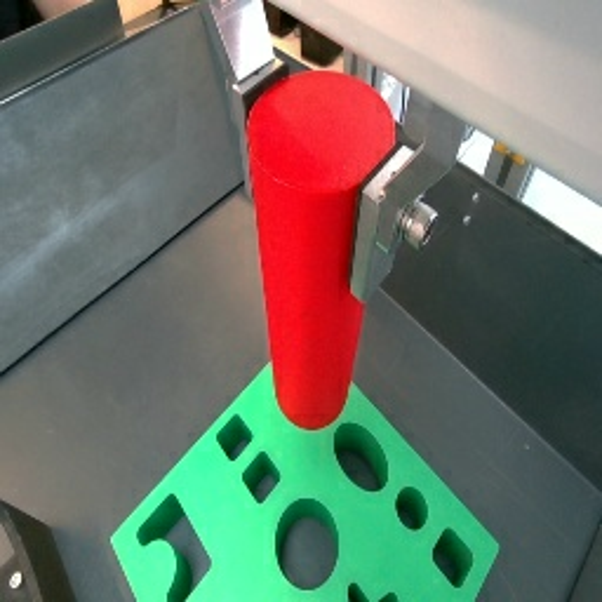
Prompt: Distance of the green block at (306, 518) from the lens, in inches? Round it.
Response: 14 inches

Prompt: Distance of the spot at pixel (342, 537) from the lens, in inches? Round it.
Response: 12 inches

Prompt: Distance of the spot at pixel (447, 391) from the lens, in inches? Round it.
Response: 16 inches

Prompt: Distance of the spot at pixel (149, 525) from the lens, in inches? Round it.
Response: 12 inches

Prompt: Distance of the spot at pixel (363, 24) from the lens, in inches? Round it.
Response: 3 inches

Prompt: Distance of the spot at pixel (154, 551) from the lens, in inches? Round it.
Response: 12 inches

